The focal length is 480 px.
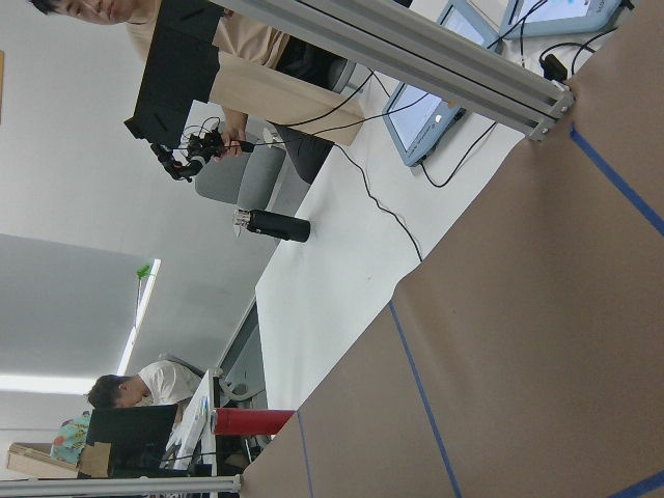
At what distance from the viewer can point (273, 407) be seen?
4.735ft

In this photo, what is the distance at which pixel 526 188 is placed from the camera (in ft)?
2.016

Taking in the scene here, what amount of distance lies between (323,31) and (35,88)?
95.41 inches

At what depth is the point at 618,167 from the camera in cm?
51.0

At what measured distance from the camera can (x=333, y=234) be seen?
1305 millimetres

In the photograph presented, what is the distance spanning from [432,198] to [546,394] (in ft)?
1.625

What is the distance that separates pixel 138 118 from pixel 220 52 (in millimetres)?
253

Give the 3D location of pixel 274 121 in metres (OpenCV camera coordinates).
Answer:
(-0.150, -0.321, 1.225)

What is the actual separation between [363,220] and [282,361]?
0.542 meters

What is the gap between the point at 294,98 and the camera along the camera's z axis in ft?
3.909

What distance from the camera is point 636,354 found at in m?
0.460

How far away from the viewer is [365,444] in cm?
82.2

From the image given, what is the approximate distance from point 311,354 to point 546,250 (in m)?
0.834

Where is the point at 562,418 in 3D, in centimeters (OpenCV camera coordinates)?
(24.7, 18.4, 51.5)

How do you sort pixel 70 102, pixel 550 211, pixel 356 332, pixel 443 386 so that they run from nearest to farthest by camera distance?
pixel 550 211, pixel 443 386, pixel 356 332, pixel 70 102

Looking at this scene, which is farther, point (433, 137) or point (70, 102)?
point (70, 102)

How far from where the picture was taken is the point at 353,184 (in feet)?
4.143

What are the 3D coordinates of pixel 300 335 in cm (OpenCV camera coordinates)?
(-9.4, 25.2, 137.0)

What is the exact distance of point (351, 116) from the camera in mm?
1252

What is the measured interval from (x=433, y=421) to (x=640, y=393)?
0.301m

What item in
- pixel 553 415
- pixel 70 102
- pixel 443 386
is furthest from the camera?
pixel 70 102

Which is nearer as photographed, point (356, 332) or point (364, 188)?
point (356, 332)

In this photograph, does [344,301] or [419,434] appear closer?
[419,434]
